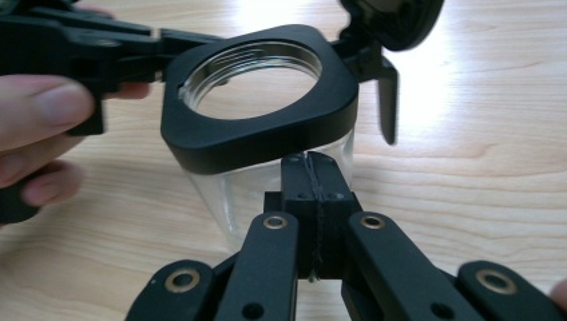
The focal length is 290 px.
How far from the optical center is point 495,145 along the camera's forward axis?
17.8 cm

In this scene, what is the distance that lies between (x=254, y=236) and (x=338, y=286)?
0.087 meters

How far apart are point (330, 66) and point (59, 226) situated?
191mm

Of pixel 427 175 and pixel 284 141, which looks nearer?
pixel 284 141

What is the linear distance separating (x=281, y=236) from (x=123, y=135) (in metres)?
0.214

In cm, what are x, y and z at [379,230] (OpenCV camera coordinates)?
(2.3, 1.7, 7.0)

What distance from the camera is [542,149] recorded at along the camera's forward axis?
171mm

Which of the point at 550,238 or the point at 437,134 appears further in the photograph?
the point at 437,134

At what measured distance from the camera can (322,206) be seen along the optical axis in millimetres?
79

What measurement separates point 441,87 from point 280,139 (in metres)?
0.176

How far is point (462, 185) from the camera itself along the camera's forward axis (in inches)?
6.38

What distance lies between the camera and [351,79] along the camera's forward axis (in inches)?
3.86

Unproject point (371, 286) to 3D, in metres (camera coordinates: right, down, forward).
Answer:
(0.019, 0.026, 0.061)

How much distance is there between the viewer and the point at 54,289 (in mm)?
154

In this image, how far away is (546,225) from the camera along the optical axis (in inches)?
5.56

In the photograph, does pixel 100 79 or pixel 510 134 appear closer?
pixel 100 79

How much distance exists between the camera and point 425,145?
185 millimetres

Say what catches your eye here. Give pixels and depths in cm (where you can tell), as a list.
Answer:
- jar (268,126): 10.5 cm
- lid (395,20)
